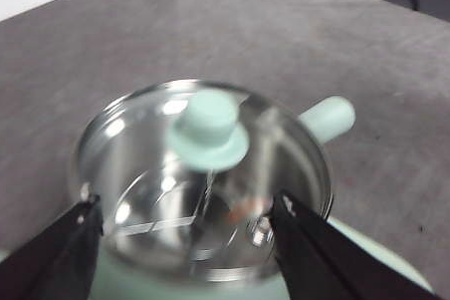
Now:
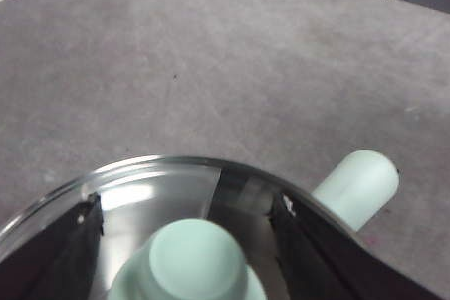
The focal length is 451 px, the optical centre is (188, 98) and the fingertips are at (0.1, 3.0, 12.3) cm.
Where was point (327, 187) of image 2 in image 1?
[304, 115]
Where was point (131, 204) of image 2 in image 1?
[178, 110]
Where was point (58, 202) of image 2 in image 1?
[137, 101]
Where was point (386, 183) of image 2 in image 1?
[345, 117]
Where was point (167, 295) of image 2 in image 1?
[200, 120]
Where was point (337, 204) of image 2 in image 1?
[309, 125]
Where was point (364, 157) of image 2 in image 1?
[333, 102]
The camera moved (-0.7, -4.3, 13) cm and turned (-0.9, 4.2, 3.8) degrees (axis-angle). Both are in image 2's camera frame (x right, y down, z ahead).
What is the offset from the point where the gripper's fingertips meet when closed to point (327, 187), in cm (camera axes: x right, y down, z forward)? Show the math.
Match in image 1: (304, 115)
Lens distortion: small
Without the rotation = (304, 115) rotated by (0.9, -4.2, -3.8) degrees = (270, 101)
Disparity in y = 101 - 187 = -86 px
Pixels from centre = 101 - 98 = 3 px
Depth = (focal length · move down - pixels from centre · move ahead) / disparity = (451 · (-4.3) - 3 · 13) / (-86) = (-1939.3 - 39) / (-86) = -1978.3 / (-86) = 23.0 cm
Right of the camera = (x - centre x) · depth / focal length = (327 - 188) · 23.0 / 451 = 7.1 cm
Down from the camera = (y - centre y) · depth / focal length = (187 - 98) · 23.0 / 451 = 4.5 cm
Offset = (right, down, depth) - fingertips = (7.1, 4.5, 23.0) - (0.1, 3.0, 12.3) = (7.0, 1.5, 10.7) cm
Between the fingers? no
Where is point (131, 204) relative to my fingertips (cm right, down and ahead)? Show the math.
Match in image 1: (178, 110)
Lens distortion: small
Without the rotation = (178, 110) rotated by (0.9, -4.2, -3.8) degrees = (145, 105)
Disparity in y = 105 - 204 = -99 px
Pixels from centre = 105 - 98 = 7 px
Depth = (focal length · move down - pixels from centre · move ahead) / disparity = (451 · (-4.3) - 7 · 13) / (-99) = (-1939.3 - 91) / (-99) = -2030.3 / (-99) = 20.5 cm
Right of the camera = (x - centre x) · depth / focal length = (131 - 188) · 20.5 / 451 = -2.6 cm
Down from the camera = (y - centre y) · depth / focal length = (204 - 98) · 20.5 / 451 = 4.8 cm
Offset = (right, down, depth) - fingertips = (-2.6, 4.8, 20.5) - (0.1, 3.0, 12.3) = (-2.7, 1.8, 8.2) cm
Between the fingers? no
